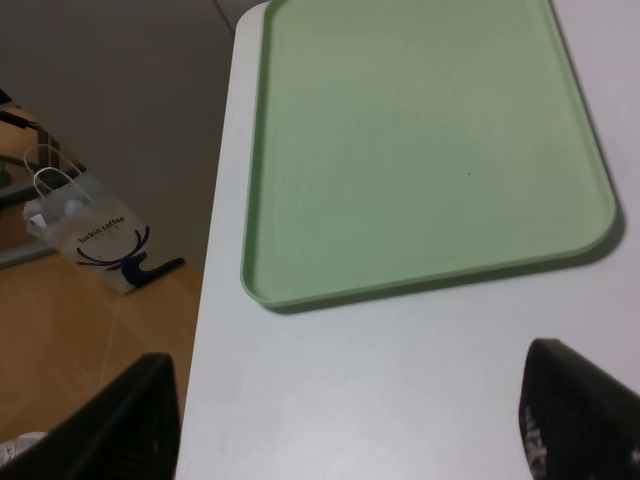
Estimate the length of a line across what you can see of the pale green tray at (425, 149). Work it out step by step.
Real span ≈ 27.2 cm
Edge pixels: (253, 153), (599, 153)
Apparent span = 599 - 253 = 346 px
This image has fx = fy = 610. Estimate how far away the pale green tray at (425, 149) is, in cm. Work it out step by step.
Depth = focal length × real span / apparent span = 610 × 27.2 / 346 = 48.0 cm
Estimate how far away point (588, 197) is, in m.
0.403
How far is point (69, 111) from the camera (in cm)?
94.6
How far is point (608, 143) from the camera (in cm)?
42.5
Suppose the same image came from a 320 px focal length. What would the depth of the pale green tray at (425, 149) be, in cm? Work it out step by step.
Depth = focal length × real span / apparent span = 320 × 27.2 / 346 = 25.2 cm
